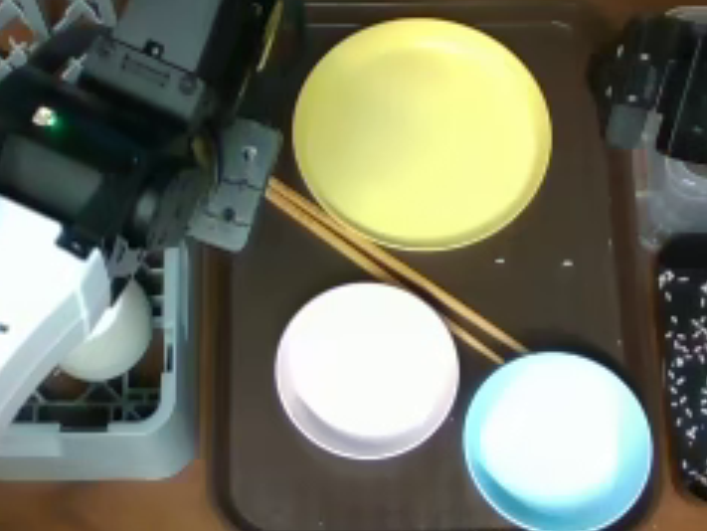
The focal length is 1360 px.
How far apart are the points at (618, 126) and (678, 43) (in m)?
0.05
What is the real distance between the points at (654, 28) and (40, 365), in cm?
36.7
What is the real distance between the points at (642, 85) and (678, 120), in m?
0.03
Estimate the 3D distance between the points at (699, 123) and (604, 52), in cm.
8.5
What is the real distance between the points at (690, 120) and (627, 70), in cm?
4.0
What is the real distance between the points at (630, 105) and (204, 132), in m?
0.23
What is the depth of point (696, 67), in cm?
67.0
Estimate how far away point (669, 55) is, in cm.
68.6
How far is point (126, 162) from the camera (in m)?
0.49
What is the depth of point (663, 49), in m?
0.69
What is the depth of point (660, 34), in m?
0.68
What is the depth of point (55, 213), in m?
0.48
